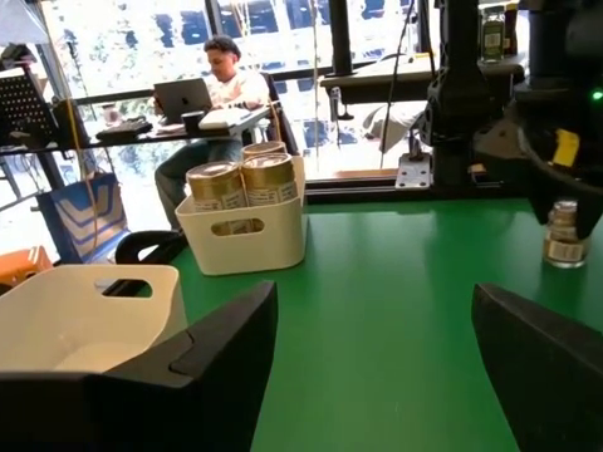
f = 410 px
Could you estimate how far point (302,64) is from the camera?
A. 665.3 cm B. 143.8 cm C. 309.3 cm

C. 309.3 cm

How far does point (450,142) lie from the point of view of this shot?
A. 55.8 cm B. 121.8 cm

A. 55.8 cm

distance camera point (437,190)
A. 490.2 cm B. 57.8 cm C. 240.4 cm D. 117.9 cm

B. 57.8 cm

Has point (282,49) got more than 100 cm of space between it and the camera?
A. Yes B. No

A. Yes

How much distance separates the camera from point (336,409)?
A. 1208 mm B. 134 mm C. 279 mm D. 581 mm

C. 279 mm

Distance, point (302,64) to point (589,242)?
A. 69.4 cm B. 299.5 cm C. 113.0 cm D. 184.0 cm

B. 299.5 cm

